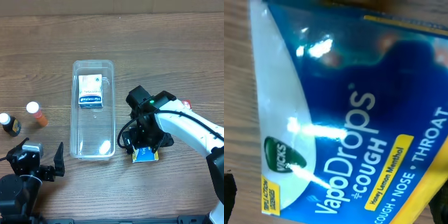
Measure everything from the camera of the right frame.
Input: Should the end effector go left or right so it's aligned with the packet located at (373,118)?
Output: That's right.
